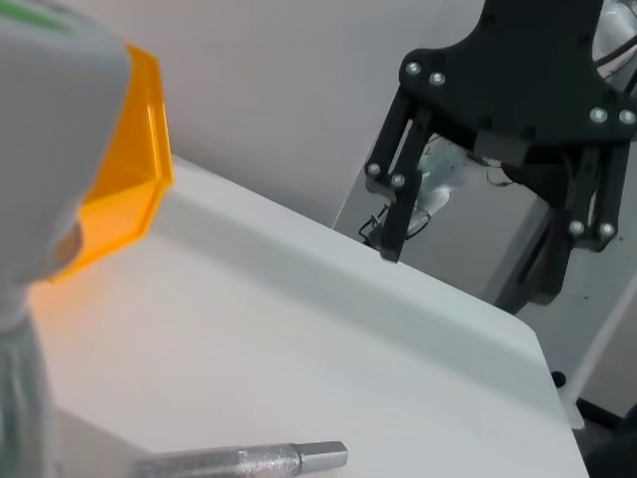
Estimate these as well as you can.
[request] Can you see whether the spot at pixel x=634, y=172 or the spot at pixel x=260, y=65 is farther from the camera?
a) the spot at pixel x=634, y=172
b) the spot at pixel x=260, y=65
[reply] a
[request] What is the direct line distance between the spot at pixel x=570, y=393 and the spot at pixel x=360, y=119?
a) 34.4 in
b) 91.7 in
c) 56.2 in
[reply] c
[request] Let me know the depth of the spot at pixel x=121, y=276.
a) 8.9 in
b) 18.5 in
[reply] b
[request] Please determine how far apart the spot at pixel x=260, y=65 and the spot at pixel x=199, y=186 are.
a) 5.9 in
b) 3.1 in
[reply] a
